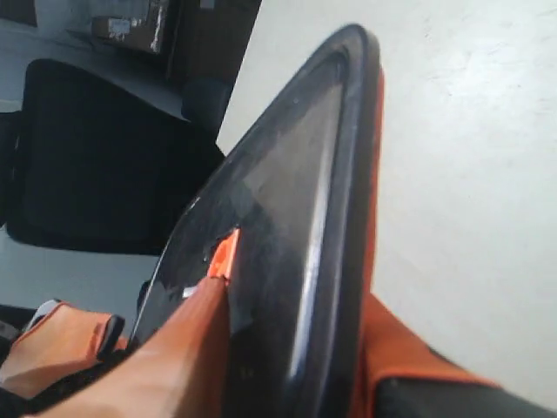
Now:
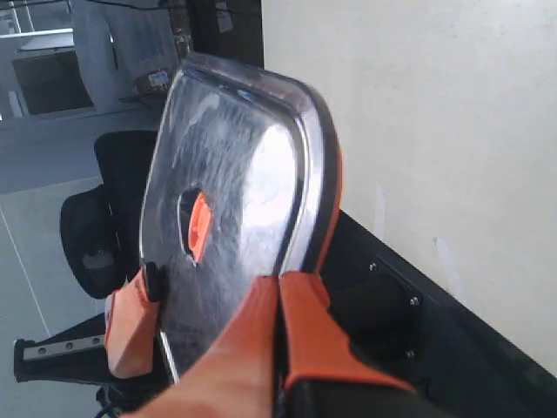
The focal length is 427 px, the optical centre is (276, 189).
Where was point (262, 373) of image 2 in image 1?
on the gripper
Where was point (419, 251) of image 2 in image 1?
hidden
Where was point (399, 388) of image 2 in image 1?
on the gripper
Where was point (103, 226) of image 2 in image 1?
[4, 155]
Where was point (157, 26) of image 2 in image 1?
out of view
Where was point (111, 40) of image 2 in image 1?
out of view
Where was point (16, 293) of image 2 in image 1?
out of view
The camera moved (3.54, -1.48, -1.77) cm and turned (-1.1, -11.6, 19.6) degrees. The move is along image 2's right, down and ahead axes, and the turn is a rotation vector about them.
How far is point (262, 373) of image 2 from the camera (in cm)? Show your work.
Same point in image 1: it moves with the camera, so can't triangulate
Depth by eye ≈ 7.2 cm
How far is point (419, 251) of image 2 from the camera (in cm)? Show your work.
Same point in image 1: hidden, so can't triangulate
Depth by eye ≈ 45.4 cm
